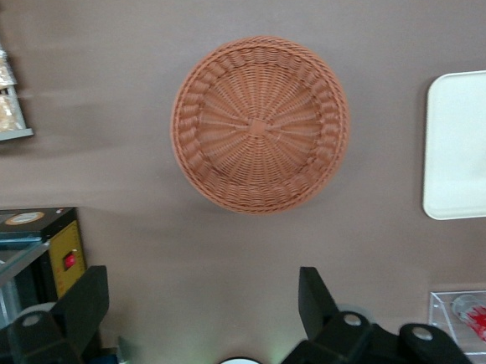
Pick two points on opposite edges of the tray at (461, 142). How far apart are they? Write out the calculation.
Real span ≈ 26.8 cm
Edges: (459, 73), (459, 218)
Span in pixels = 218 − 73 = 145 px
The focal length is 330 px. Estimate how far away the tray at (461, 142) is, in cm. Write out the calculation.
Depth = focal length × real span ÷ span in pixels = 330 × 26.8 ÷ 145 = 61.0 cm
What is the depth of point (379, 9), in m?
0.539
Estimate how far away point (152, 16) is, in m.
0.556
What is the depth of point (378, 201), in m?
0.612
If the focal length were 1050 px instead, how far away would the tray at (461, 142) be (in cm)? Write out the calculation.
Depth = focal length × real span ÷ span in pixels = 1050 × 26.8 ÷ 145 = 194.1 cm
